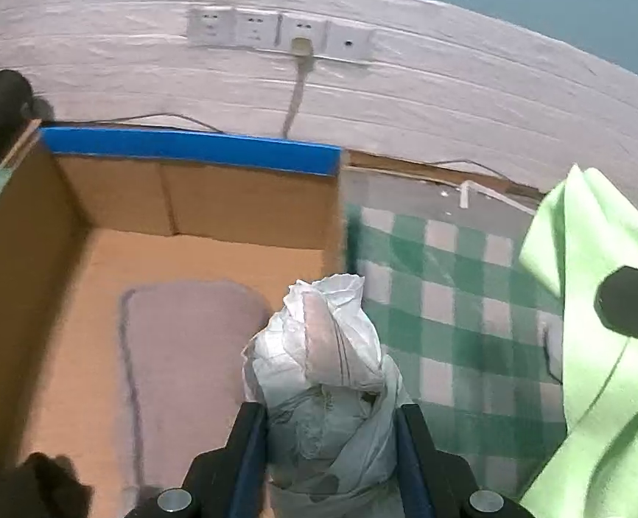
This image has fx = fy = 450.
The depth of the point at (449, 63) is 792 mm.
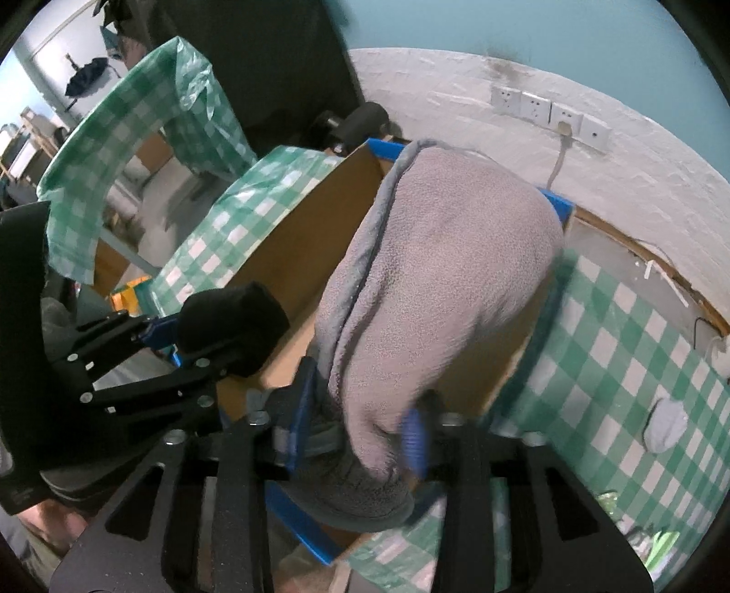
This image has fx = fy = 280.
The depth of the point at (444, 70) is 581 mm.
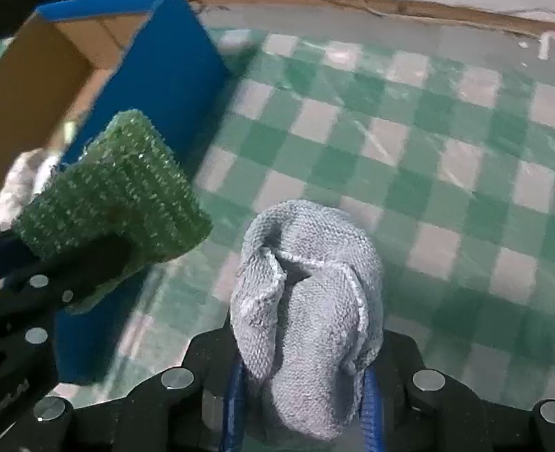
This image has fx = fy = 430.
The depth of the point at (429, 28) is 812 mm.
